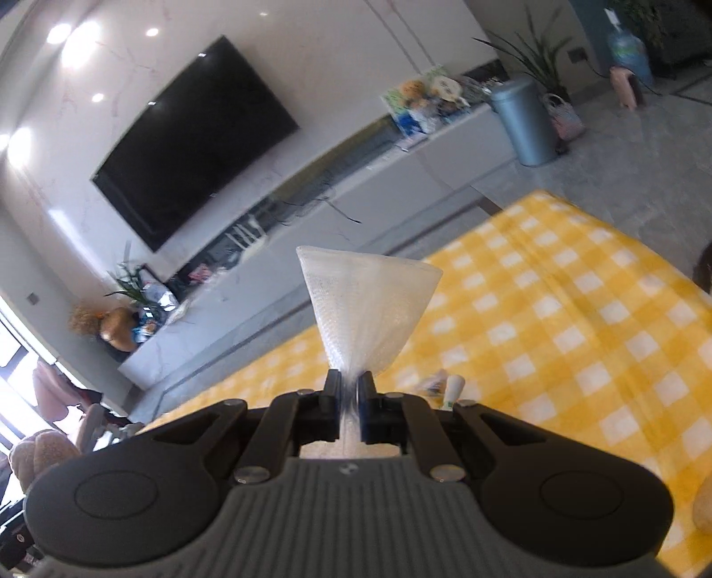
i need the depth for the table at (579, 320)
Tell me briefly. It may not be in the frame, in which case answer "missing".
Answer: Approximately 27 centimetres.
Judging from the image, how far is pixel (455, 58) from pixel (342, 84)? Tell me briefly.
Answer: Estimated: 61 centimetres.
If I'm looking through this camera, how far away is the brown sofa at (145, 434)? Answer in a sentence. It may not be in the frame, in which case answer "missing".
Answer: missing
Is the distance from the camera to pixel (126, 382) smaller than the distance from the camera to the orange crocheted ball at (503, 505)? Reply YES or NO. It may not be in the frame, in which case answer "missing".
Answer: missing
